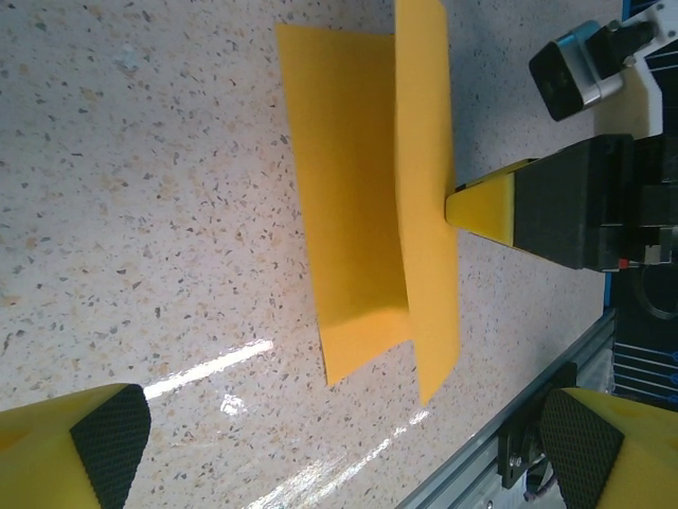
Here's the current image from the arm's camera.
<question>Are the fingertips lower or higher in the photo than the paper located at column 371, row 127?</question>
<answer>lower</answer>
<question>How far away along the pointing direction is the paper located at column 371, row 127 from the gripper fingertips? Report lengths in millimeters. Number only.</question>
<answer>179</answer>
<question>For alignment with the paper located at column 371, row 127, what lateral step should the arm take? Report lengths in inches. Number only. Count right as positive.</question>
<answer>+0.6</answer>
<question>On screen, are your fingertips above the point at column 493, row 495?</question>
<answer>yes</answer>
